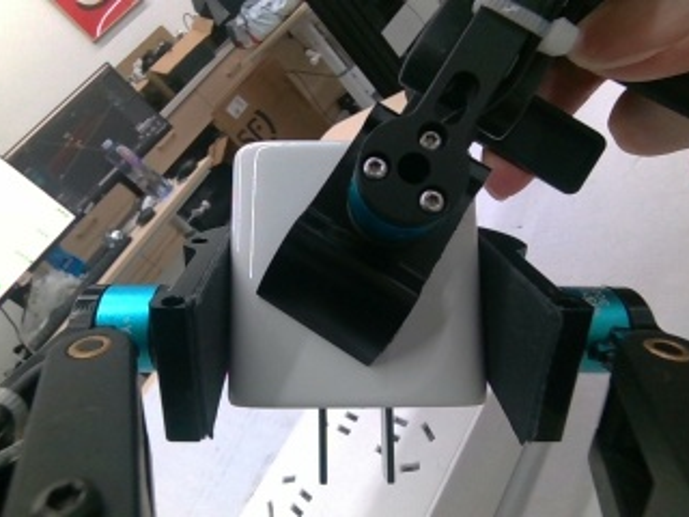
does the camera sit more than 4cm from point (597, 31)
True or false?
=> true
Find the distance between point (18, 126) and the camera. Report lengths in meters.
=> 2.239m
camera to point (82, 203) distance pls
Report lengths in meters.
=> 1.588m
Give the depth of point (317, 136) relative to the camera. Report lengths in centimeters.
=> 266.6cm
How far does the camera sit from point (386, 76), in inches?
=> 52.3in
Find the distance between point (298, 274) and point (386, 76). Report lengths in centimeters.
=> 136.2cm
